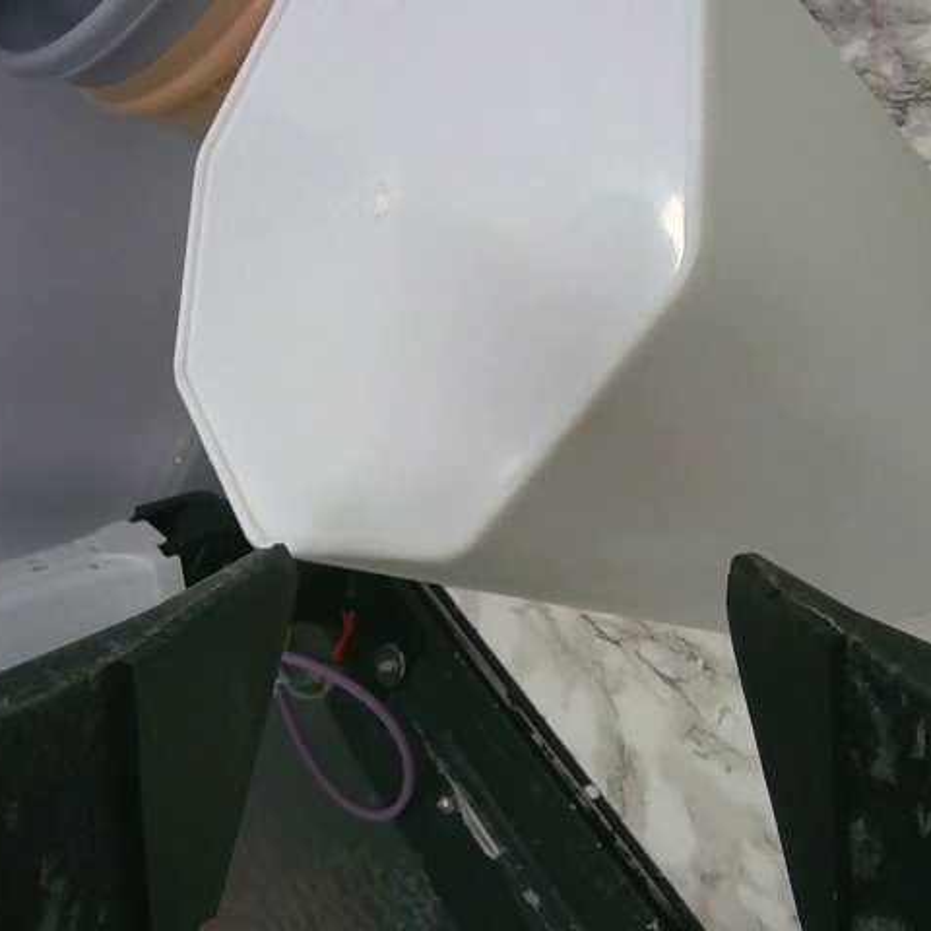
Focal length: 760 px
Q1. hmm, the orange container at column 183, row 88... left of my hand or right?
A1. Left, judging by the image.

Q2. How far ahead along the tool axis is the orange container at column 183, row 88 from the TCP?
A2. About 26.8 centimetres.

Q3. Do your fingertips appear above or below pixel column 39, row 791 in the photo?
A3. In the photo, the fingertips are above pixel column 39, row 791.

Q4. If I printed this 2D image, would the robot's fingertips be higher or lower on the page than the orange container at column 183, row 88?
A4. The robot's fingertips are lower in the 2D image.

